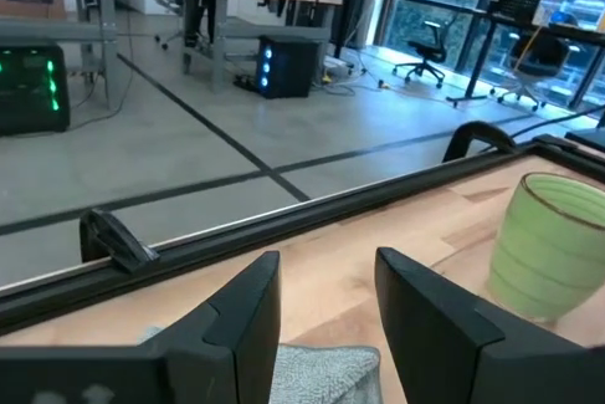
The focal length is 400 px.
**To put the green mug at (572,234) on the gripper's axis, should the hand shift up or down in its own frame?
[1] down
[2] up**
1

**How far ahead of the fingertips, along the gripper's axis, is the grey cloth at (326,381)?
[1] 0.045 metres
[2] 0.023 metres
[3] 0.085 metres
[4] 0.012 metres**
3

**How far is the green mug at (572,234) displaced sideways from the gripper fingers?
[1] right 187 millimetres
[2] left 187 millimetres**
1

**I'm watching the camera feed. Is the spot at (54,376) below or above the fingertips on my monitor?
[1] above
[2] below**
2

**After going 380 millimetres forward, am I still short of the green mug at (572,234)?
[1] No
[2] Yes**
1

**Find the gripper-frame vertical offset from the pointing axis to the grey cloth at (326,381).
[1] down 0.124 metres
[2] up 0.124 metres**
1

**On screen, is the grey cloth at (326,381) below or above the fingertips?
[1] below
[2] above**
1

